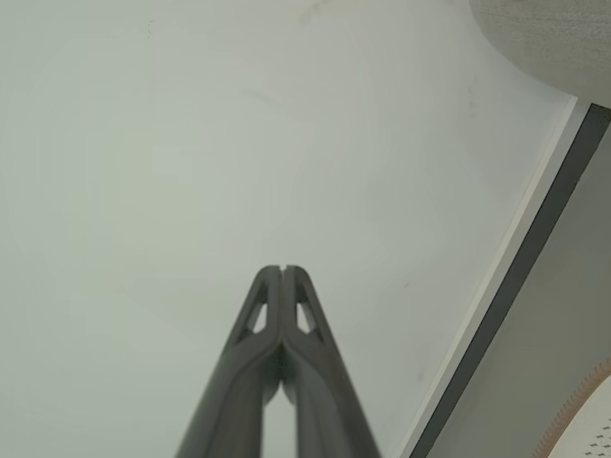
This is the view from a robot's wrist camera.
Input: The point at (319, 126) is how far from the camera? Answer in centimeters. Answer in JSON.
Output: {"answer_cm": 55.2}
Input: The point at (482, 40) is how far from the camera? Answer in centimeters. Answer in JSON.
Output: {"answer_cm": 53.2}
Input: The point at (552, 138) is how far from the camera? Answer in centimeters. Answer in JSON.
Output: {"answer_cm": 60.2}
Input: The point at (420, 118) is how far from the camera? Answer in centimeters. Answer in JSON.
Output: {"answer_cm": 56.4}
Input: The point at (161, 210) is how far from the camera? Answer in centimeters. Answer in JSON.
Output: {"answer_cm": 57.3}
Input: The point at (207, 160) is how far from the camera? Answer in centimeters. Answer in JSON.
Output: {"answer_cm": 55.1}
